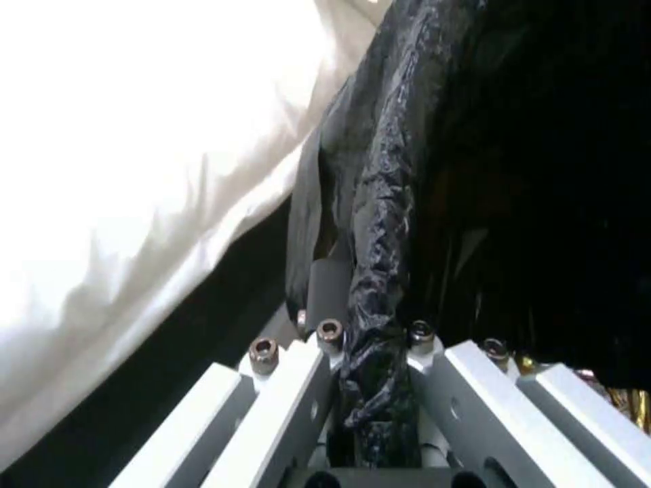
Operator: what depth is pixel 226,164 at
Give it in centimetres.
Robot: about 30.9 centimetres
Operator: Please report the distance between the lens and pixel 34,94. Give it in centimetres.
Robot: about 20.7 centimetres
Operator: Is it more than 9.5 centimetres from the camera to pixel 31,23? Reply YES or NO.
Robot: YES
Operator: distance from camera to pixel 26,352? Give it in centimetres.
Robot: about 19.0 centimetres
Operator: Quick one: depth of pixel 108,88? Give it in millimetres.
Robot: about 237 millimetres
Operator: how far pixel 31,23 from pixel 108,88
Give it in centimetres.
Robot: about 4.7 centimetres
